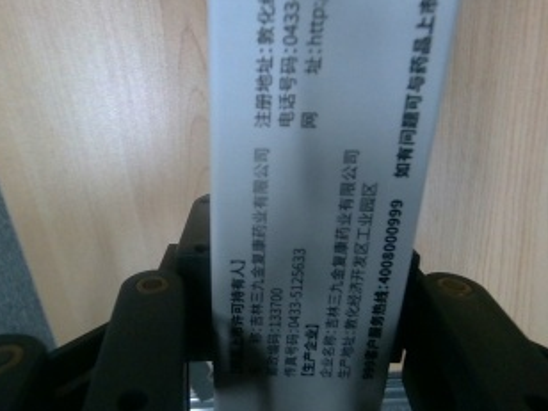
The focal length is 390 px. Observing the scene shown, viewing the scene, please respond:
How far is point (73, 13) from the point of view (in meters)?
0.19

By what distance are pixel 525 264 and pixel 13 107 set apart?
330 mm

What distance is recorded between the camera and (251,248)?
6.8cm

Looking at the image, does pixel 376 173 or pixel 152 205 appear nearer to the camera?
pixel 376 173

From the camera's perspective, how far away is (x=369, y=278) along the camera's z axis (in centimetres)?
7.1

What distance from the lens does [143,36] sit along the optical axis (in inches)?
7.75

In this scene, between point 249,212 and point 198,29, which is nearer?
point 249,212

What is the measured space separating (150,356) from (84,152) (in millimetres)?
193

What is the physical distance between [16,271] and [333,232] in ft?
3.41

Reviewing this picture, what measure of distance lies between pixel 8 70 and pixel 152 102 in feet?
0.26

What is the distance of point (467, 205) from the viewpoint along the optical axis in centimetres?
24.8

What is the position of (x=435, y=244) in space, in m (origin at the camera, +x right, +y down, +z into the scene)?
(0.102, 0.025, 0.257)

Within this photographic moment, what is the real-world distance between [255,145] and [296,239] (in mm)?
18

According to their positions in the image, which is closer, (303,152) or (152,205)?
(303,152)

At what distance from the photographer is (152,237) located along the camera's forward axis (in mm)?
239

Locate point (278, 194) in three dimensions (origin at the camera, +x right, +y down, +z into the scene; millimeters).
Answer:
(1, -2, 64)

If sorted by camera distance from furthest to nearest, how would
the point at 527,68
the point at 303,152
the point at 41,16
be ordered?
1. the point at 527,68
2. the point at 41,16
3. the point at 303,152

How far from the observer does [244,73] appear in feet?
0.18

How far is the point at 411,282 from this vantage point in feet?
0.26

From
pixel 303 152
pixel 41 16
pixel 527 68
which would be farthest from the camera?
pixel 527 68

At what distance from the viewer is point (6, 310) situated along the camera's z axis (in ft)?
3.02

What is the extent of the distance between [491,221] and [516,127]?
0.193 ft

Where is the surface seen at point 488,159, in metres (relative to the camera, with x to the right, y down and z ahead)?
(0.125, -0.027, 0.238)
